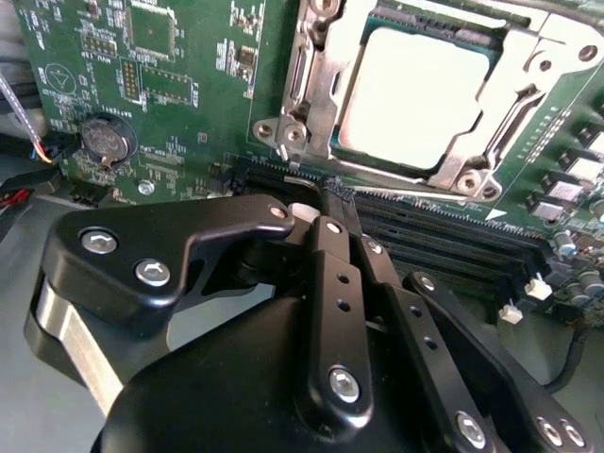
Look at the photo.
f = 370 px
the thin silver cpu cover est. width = 0.043 m
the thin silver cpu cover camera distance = 0.120 m
